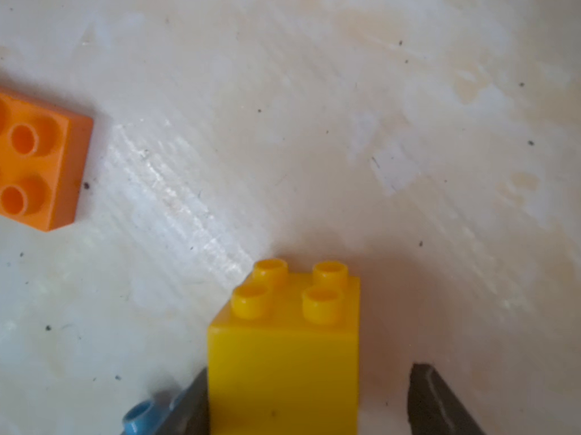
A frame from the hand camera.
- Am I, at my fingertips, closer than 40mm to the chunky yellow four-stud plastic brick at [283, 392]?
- yes
